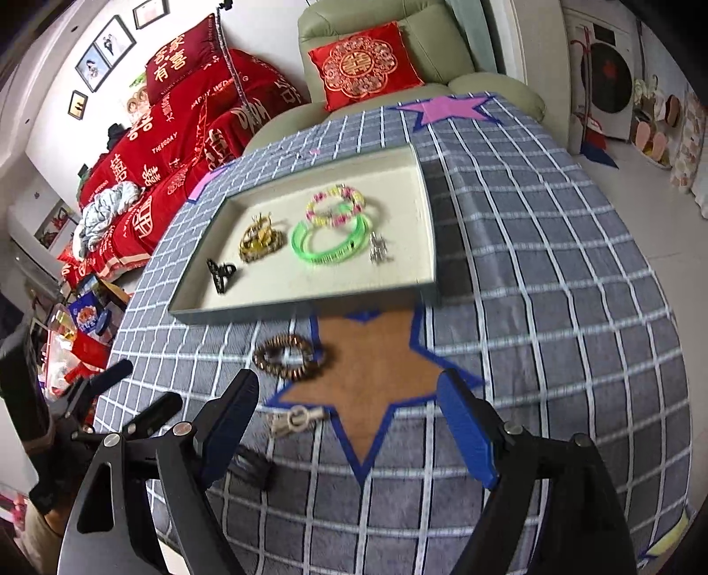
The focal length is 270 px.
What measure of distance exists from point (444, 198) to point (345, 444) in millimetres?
248

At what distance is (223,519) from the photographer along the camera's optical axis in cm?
15.7

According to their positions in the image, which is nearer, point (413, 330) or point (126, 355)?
point (413, 330)

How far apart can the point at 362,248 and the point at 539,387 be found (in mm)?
192

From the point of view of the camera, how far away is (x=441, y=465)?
0.461 feet

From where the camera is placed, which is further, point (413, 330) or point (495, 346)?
point (413, 330)

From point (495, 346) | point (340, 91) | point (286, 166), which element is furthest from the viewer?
point (340, 91)

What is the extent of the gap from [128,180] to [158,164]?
1.326ft

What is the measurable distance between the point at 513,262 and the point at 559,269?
0.043m

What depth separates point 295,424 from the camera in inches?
7.35

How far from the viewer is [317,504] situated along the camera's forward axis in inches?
5.92

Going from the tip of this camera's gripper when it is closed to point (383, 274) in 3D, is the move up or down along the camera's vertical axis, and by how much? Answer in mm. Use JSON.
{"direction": "up", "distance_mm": 60}

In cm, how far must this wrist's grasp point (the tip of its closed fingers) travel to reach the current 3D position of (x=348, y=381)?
6.8

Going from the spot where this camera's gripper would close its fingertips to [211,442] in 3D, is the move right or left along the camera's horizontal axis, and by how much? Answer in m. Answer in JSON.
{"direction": "left", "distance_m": 0.043}

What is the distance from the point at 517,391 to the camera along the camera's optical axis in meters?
0.145

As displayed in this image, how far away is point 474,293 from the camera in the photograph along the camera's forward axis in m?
0.194

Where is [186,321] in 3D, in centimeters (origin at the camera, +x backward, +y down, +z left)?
(-27.9, 2.2, 18.7)

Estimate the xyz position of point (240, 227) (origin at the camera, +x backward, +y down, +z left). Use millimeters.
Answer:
(-362, -108, 153)

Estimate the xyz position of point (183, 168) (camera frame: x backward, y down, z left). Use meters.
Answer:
(-1.158, -0.730, 0.886)

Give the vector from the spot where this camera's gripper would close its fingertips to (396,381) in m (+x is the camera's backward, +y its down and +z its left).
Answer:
(-0.052, 0.019, -0.033)

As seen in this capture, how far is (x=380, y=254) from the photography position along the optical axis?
0.241 meters

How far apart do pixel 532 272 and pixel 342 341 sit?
0.166 m

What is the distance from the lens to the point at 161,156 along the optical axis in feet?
4.623

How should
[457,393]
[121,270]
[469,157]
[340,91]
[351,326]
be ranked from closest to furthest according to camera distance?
[457,393] → [351,326] → [469,157] → [340,91] → [121,270]

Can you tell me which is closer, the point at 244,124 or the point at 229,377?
the point at 229,377

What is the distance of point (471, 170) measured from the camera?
26.6cm

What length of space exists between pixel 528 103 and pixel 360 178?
60.3 cm
